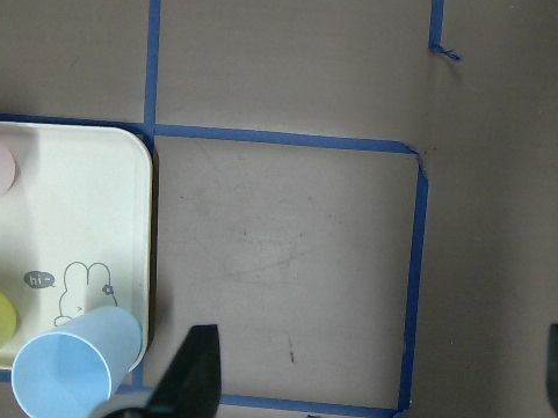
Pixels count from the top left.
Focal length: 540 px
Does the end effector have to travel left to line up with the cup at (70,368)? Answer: Yes.
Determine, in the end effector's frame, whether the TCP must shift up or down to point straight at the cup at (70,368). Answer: Down.
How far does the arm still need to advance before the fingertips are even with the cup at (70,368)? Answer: About 27.4 centimeters.
